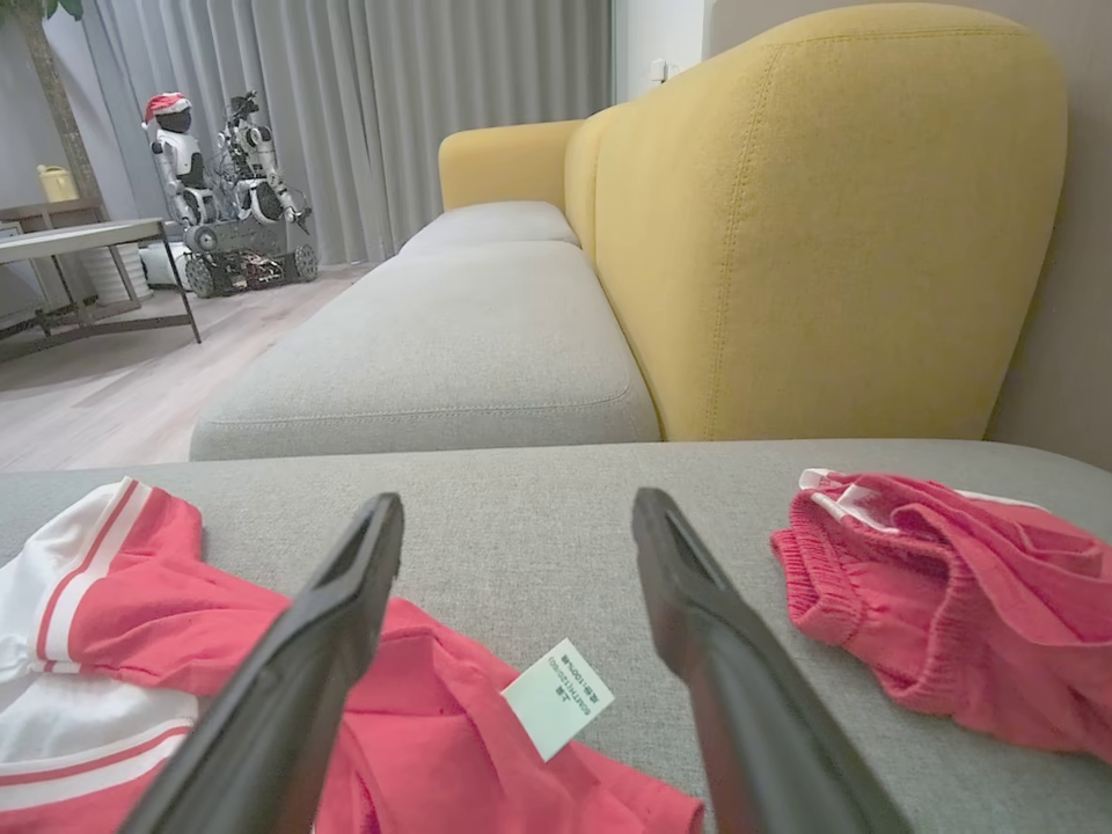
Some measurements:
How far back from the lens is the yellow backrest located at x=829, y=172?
45.3 cm

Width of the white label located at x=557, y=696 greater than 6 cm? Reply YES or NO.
NO

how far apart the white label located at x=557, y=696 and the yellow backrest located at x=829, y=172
47.7 cm

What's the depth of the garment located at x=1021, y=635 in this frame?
17.3 cm

